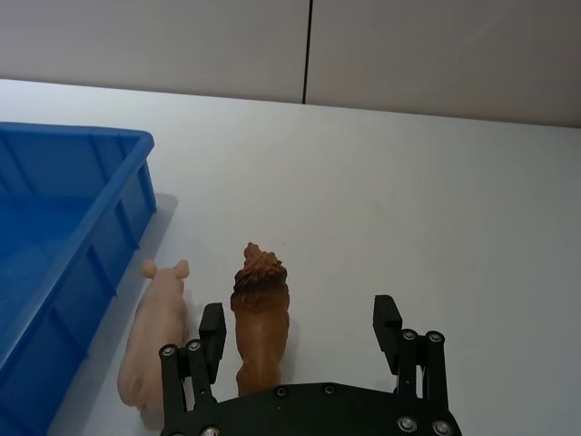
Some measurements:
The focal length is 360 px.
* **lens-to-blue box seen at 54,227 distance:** 30.8 cm
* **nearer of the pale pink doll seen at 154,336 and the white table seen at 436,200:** the pale pink doll
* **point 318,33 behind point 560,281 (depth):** 16.6 cm
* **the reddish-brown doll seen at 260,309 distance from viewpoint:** 17.7 cm
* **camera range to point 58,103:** 48.1 cm
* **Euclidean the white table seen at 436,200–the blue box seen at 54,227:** 36.1 cm
